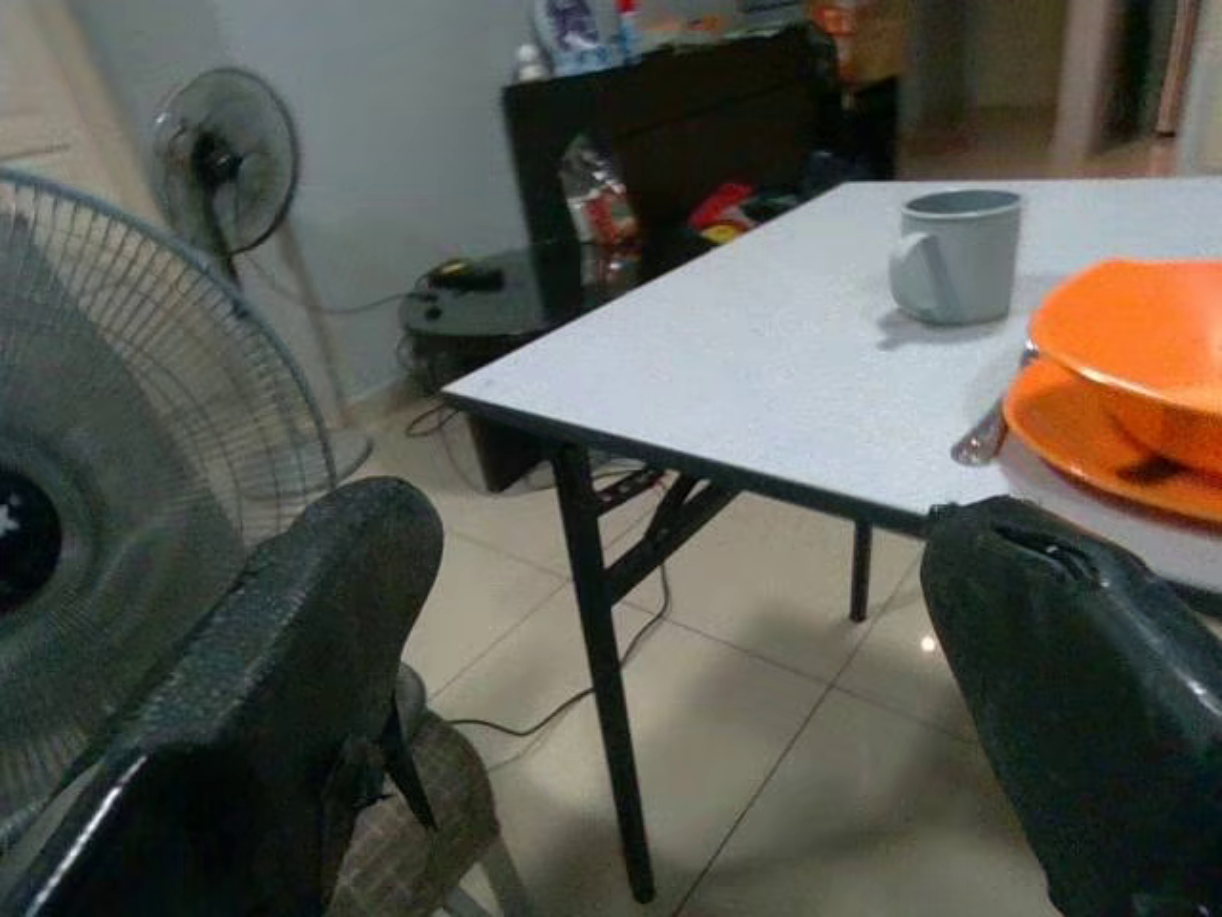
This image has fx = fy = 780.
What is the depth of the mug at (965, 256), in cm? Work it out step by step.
True span ≈ 7.9 cm
Edge pixels: (892, 256), (1014, 256)
Span in pixels = 1014 − 892 = 122 px
Depth = focal length × true span / span in pixels = 780 × 7.9 / 122 = 50.5 cm
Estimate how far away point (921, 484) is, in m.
0.388
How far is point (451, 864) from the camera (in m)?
0.655
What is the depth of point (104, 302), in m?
0.483
